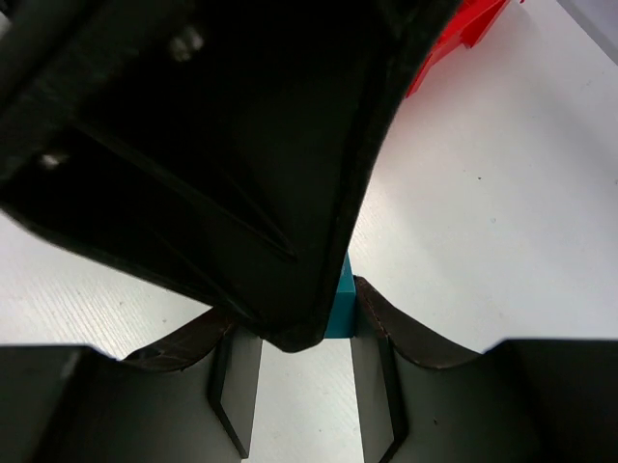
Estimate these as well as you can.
Between the spot at pixel (487, 154) and the spot at pixel (369, 361), which is nearer the lens?
Answer:
spot at pixel (369, 361)
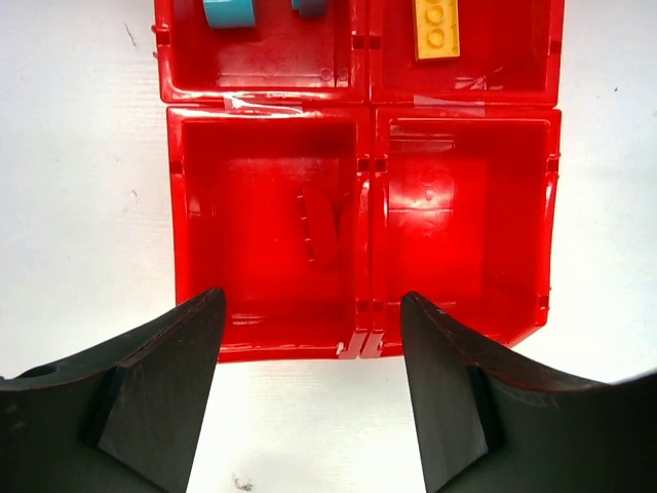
Between the spot at pixel (352, 444) and the spot at pixel (89, 40), which is nearer the lens?
Answer:
spot at pixel (89, 40)
